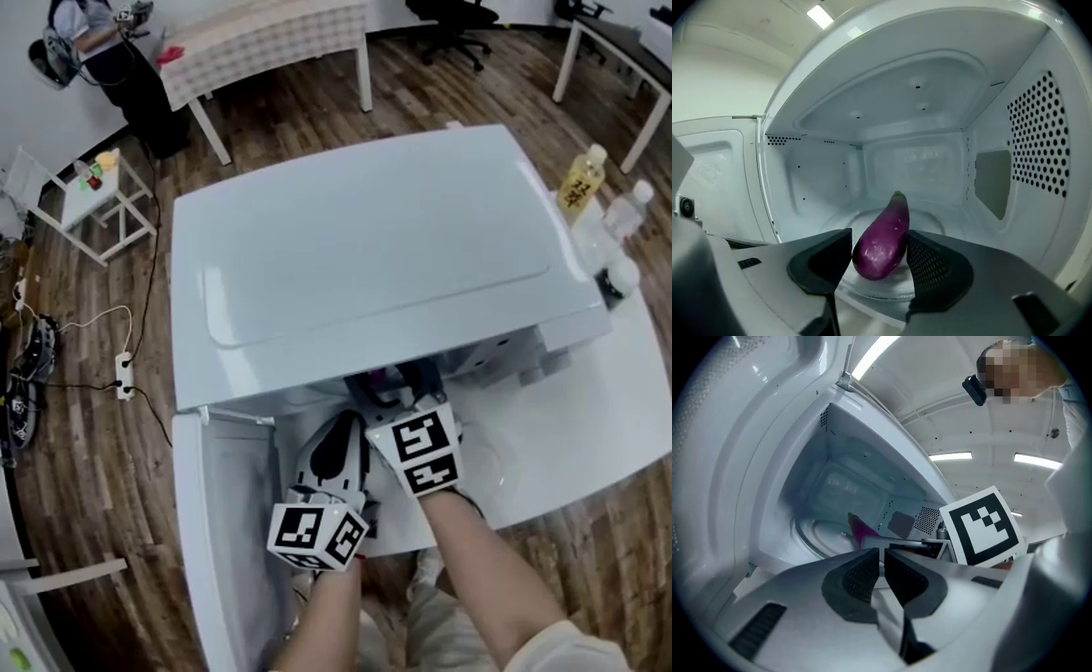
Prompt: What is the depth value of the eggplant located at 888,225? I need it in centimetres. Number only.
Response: 9.5

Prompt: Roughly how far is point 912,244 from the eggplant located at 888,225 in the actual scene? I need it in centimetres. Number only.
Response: 2.8

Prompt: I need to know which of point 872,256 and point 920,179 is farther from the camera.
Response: point 920,179

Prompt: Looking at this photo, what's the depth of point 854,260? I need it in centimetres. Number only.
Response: 7.3

